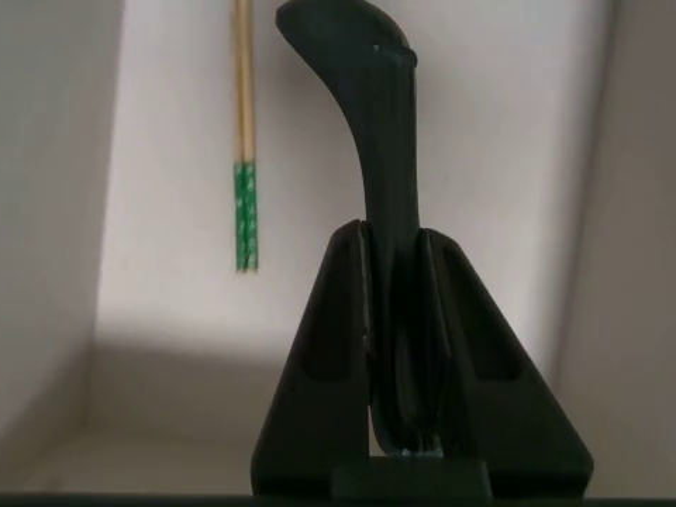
Input: Which one is closer to the lens, the spot at column 669, row 423 or the spot at column 593, row 233, in this image?
Output: The spot at column 669, row 423 is the nearer one.
Input: The spot at column 664, row 121: less than 50cm from camera? Write 1 for yes and 0 for no.
Output: 1
Input: Which of the spot at column 630, row 272 or the spot at column 435, row 119 is the shorter distance from the camera?
Output: I'd say the spot at column 630, row 272.
Input: From this vantage point, how far off is the spot at column 248, row 211?
Output: About 32.2cm.
Input: Depth to the spot at column 254, row 259, please.
Output: Roughly 32.3cm.
Input: What's the as-the-crow-flies distance from the spot at column 669, row 423 to the spot at column 630, row 272?
Output: Around 7.9cm, point to point.
Input: what is distance between the spot at column 664, row 121 and the spot at column 248, row 211
Output: It's about 25.0cm.
Input: How distant is the spot at column 593, row 233 from the spot at column 435, row 119?
Output: Somewhere around 12.7cm.
